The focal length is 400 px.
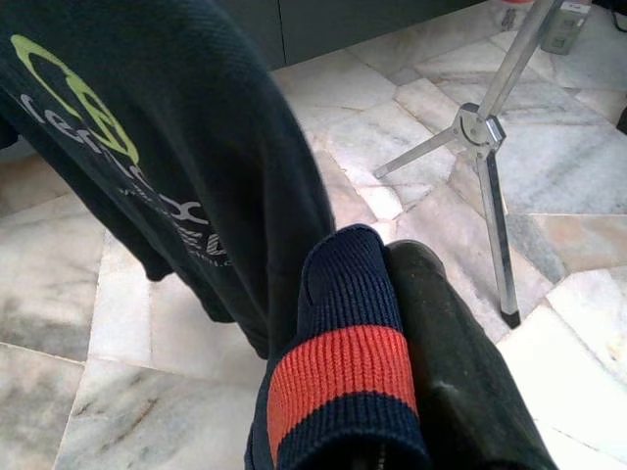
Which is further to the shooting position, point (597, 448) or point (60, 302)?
point (60, 302)

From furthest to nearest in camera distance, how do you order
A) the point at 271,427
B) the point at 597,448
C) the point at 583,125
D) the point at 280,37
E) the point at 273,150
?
the point at 583,125
the point at 280,37
the point at 597,448
the point at 273,150
the point at 271,427

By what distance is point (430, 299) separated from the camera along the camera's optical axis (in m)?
0.067

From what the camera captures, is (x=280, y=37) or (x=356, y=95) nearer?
(x=280, y=37)

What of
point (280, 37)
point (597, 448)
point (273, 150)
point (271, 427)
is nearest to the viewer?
point (271, 427)

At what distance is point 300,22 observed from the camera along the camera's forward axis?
2.572 feet

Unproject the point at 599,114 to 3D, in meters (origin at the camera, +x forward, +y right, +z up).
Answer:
(1.048, 0.754, 0.313)

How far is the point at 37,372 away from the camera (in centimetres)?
73.8

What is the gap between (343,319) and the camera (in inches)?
2.38

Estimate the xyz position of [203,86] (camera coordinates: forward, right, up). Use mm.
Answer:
(95, -26, 35)

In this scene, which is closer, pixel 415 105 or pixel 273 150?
pixel 273 150

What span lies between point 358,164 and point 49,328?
2.466ft

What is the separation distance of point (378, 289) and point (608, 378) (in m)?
0.850

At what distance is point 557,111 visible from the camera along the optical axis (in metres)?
1.060

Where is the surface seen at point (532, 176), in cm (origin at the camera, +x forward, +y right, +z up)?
(94.4, 52.0, 13.2)

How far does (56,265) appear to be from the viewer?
2.816 feet

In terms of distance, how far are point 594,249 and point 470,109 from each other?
1.614 ft

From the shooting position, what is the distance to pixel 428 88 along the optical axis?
1127 millimetres

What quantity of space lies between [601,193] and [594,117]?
0.864 feet

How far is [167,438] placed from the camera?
670 mm

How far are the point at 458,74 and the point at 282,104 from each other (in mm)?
1224

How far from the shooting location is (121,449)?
665 millimetres

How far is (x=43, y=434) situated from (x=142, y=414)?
0.548 feet
